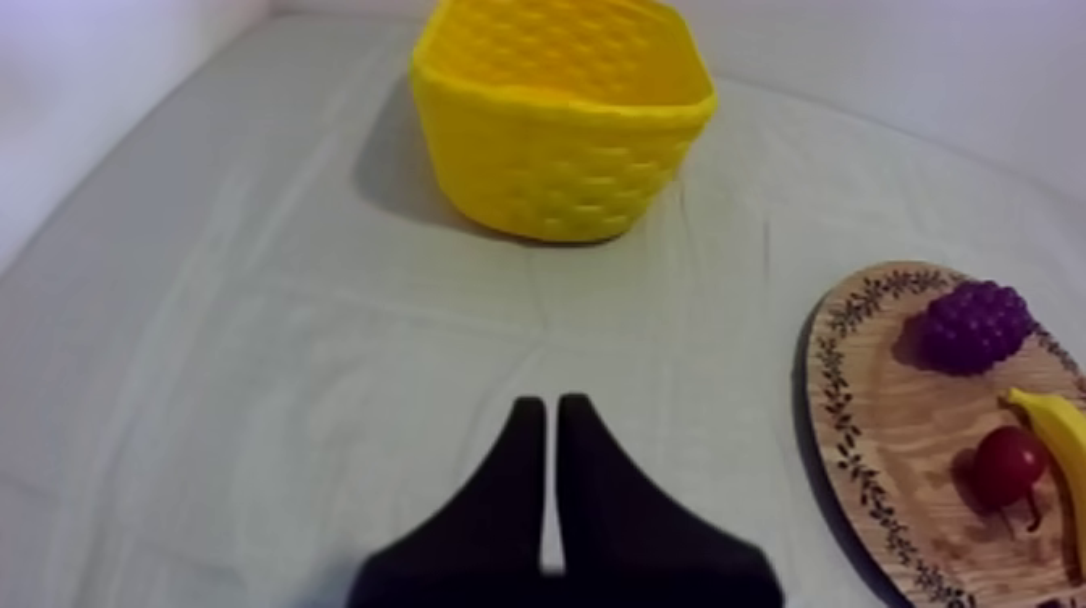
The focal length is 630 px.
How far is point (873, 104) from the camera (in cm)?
63.2
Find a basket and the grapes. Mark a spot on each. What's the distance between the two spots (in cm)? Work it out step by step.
Basket: pixel (558, 164), depth ≈ 35.9 cm
Grapes: pixel (973, 329), depth ≈ 35.5 cm
Offset in the image plane ≈ 30.4 cm
Depth offset = 35.9 - 35.5 = 0.4 cm
Straight-line distance = sqrt(offset in the image plane^2 + depth offset^2) = sqrt(30.4^2 + 0.4^2) = 30.4 cm
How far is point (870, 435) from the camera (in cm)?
33.5
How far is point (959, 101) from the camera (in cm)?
60.0
